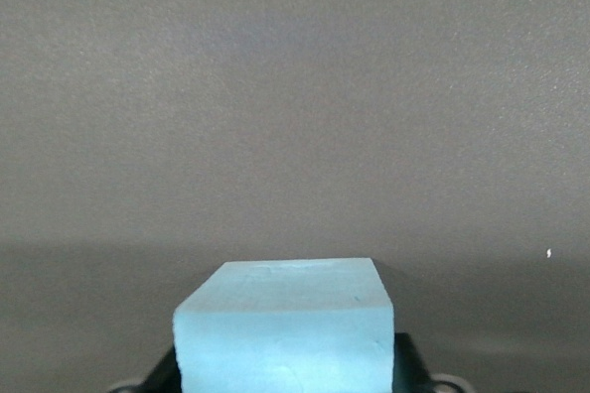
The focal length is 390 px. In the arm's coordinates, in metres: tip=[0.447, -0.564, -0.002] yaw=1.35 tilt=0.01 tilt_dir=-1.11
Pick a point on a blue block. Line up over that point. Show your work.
Blue block: at (283, 348)
Spot straight below the gripper: (296, 364)
Gap right in the image ≈ 0.000 m
Gap up in the image ≈ 0.028 m
Image right, in the arm's axes = (cos(yaw), sin(yaw)) = (cos(1.35), sin(1.35)) = (0.219, 0.976)
Image up, in the arm's axes = (-sin(yaw), cos(yaw)) = (-0.976, 0.219)
Move = gap right × image right + gap up × image up = 0.000 × (0.219, 0.976) + 0.028 × (-0.976, 0.219) = (-0.027, 0.006) m
Target = tip + move = (0.447, -0.564) + (-0.027, 0.006) = (0.420, -0.558) m
Distance to move = √((-0.027)² + 0.006²) = 0.028 m
Already lined up (within 0.02 m)? 0.028 ≥ 0.02, so no
